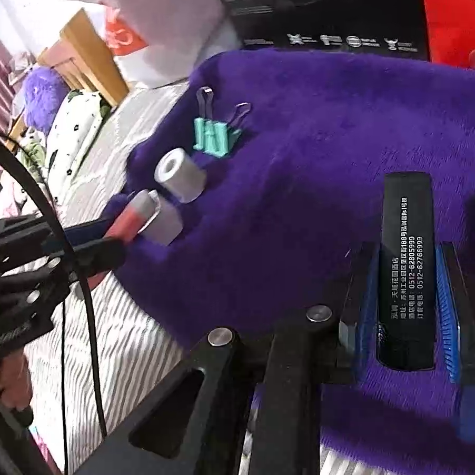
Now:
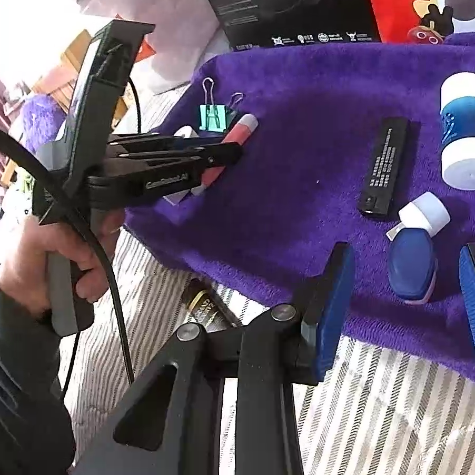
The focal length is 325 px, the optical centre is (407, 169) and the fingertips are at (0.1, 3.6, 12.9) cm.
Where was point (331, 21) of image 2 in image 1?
[367, 22]
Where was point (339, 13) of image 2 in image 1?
[379, 14]
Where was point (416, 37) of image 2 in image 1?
out of view
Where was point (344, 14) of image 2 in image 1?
[385, 16]
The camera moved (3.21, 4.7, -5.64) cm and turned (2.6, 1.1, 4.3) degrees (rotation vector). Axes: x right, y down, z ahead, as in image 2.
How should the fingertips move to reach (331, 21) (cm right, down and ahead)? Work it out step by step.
Same point in image 1: (367, 22)
Lens distortion: too large to triangulate
Depth by eye ~ 29.4 cm
Right of the camera ~ -7.6 cm
Down from the camera ~ -14.8 cm
From the fingertips = (right, down, depth) - fingertips = (-7.6, -14.8, 29.4) - (0.1, 3.6, 12.9) = (-7.7, -18.4, 16.5) cm
Between the fingers? no
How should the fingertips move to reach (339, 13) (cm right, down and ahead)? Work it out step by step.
Same point in image 1: (379, 14)
Lens distortion: too large to triangulate
Depth by eye ~ 28.5 cm
Right of the camera ~ -6.6 cm
Down from the camera ~ -15.1 cm
From the fingertips = (right, down, depth) - fingertips = (-6.6, -15.1, 28.5) - (0.1, 3.6, 12.9) = (-6.7, -18.7, 15.6) cm
Between the fingers? no
